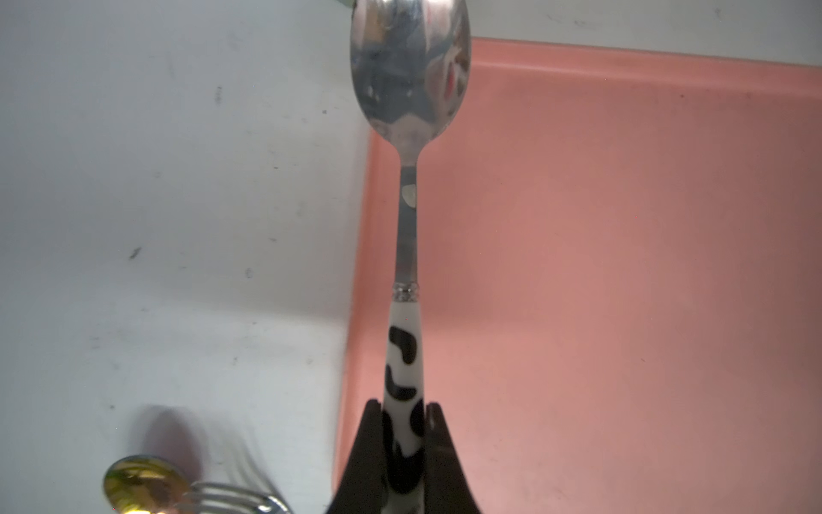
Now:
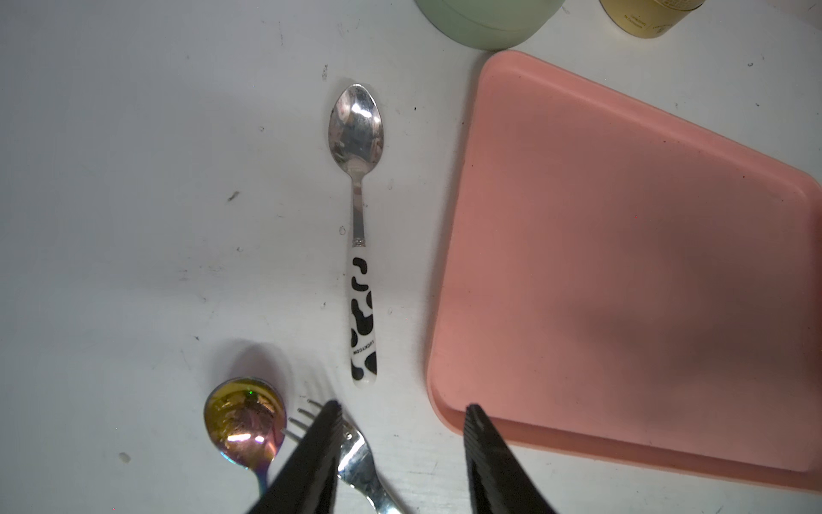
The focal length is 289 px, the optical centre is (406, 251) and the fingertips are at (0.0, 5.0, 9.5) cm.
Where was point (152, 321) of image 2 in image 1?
[69, 392]
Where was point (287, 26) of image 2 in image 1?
[175, 51]
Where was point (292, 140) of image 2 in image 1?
[191, 179]
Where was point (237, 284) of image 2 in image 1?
[145, 346]
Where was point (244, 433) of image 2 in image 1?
[144, 510]
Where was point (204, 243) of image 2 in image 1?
[110, 307]
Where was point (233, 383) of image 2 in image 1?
[124, 463]
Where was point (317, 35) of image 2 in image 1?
[208, 52]
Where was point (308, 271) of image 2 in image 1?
[216, 324]
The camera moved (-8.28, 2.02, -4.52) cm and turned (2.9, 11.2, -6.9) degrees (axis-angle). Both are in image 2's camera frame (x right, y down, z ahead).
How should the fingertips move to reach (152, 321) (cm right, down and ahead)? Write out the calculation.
In image 1: (69, 392)
Lens distortion: small
Without the rotation = (69, 392) rotated by (-2.9, -11.2, 6.9) degrees = (-146, 401)
Shift in x = -146 - 152 = -298 px
Pixels from centre = -146 - 406 = -552 px
Depth = (focal length * move right - pixels from centre * move ahead) / shift = (289 * (-8.28) - (-552) * (-4.52)) / (-298) = (-2392.92 - 2495.04) / (-298) = -4887.96 / (-298) = 16.4 cm
Right of the camera: about -14.5 cm
Down from the camera: about 3.7 cm
From the fingertips = (right, down, depth) - fingertips = (-14.5, 3.7, 16.4) - (0.0, 5.0, 9.5) = (-14.5, -1.3, 6.9) cm
Is that point where the fingertips would close? no
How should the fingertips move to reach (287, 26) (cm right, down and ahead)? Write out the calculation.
In image 1: (175, 51)
Lens distortion: small
Without the rotation = (175, 51) rotated by (-2.9, -11.2, 6.9) degrees = (108, 3)
Shift in x = 108 - 287 = -179 px
Pixels from centre = 108 - 406 = -298 px
Depth = (focal length * move right - pixels from centre * move ahead) / shift = (289 * (-8.28) - (-298) * (-4.52)) / (-179) = (-2392.92 - 1346.96) / (-179) = -3739.88 / (-179) = 20.9 cm
Right of the camera: about -8.6 cm
Down from the camera: about -15.3 cm
From the fingertips = (right, down, depth) - fingertips = (-8.6, -15.3, 20.9) - (0.0, 5.0, 9.5) = (-8.6, -20.3, 11.4) cm
Is that point where the fingertips would close? no
